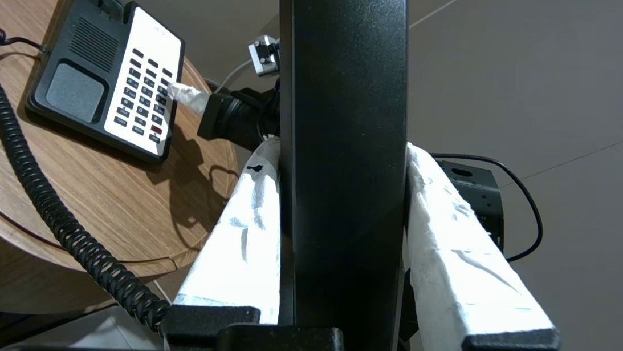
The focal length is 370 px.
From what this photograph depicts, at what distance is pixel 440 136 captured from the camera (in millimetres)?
1025

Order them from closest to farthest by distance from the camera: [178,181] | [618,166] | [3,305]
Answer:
[3,305]
[178,181]
[618,166]

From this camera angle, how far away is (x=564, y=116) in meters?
0.88

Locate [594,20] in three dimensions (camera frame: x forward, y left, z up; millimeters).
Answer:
(857, -659, 360)

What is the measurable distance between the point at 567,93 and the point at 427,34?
0.39 meters

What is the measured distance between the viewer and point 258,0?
80.1cm

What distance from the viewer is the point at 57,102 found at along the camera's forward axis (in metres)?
0.37

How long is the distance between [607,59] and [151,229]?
101.2cm

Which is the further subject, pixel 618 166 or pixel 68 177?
pixel 618 166

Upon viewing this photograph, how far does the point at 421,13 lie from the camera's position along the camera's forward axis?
3.397 feet

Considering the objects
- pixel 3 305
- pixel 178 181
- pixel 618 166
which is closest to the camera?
pixel 3 305

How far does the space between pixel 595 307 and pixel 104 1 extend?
110.0cm

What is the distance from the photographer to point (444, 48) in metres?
1.03

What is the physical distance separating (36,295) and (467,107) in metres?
0.98

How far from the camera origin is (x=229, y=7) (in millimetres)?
786

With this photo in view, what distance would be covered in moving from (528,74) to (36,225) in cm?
103.3

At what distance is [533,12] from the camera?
919 millimetres

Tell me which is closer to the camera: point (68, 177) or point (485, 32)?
point (68, 177)

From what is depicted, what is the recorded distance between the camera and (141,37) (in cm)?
48.3

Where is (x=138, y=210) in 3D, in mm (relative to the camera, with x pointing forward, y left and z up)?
(435, 206, -41)

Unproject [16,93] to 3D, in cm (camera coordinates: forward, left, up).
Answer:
(35.9, 29.4, 8.1)

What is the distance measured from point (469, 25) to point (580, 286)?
702 millimetres
